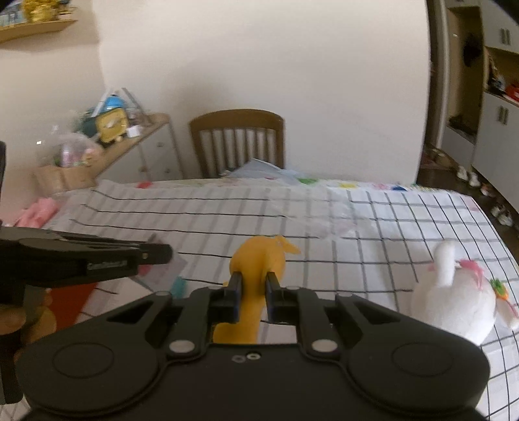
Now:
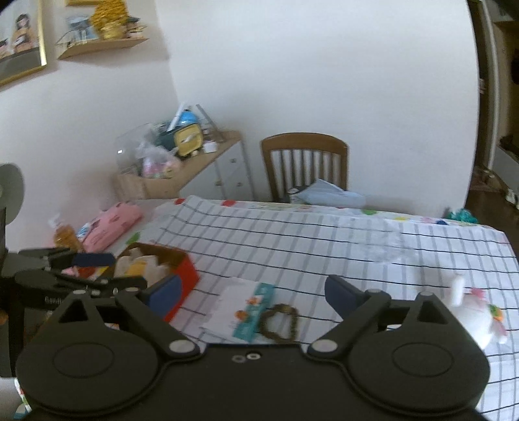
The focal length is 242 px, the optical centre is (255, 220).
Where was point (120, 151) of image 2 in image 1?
[39, 142]
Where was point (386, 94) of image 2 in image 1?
[326, 65]
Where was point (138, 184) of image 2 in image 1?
[56, 175]
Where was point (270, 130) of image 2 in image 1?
[201, 110]
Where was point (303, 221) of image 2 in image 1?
[226, 196]
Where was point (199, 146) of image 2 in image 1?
[124, 132]
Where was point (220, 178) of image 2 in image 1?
[145, 164]
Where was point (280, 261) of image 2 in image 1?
[195, 245]
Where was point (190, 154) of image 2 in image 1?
[114, 140]
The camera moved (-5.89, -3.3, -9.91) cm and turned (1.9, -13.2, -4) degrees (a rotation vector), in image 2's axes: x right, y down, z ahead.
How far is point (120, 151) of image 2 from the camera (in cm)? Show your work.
In image 1: (39, 142)
Lens distortion: too large to triangulate
Estimated depth: about 82.4 cm
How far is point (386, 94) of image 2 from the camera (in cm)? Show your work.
In image 1: (326, 65)
Lens distortion: too large to triangulate
Estimated depth: about 87.8 cm
